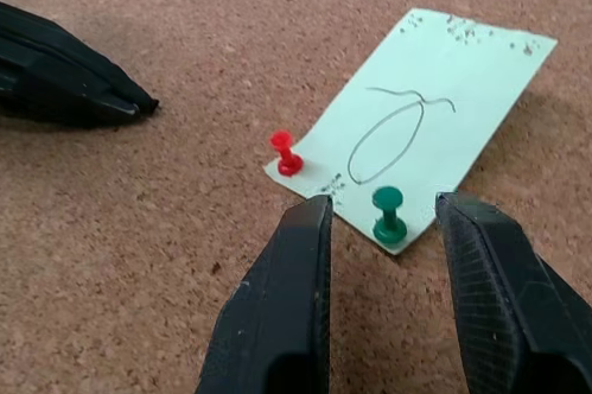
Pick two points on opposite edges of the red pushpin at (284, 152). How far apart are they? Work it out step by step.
Physical span ≈ 1.4 cm
Opposite edges: (275, 131), (294, 175)
Apparent span = sqrt((294 - 275)^2 + (175 - 131)^2) = 48 px
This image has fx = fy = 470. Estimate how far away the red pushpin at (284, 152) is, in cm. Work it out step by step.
Distance = focal length * physical span / apparent span = 470 * 1.4 / 48 = 13.7 cm
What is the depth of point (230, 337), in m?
0.061
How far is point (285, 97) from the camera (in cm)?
15.9
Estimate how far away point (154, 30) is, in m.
0.199
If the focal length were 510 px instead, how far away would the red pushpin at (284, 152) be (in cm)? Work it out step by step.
Distance = focal length * physical span / apparent span = 510 * 1.4 / 48 = 14.9 cm
